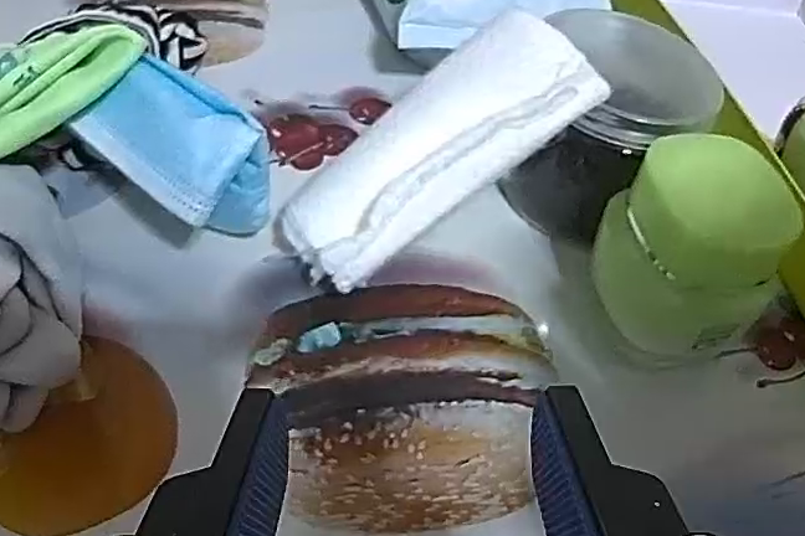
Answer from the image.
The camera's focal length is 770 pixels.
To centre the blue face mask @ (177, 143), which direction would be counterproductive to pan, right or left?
right
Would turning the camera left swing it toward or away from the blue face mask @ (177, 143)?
toward
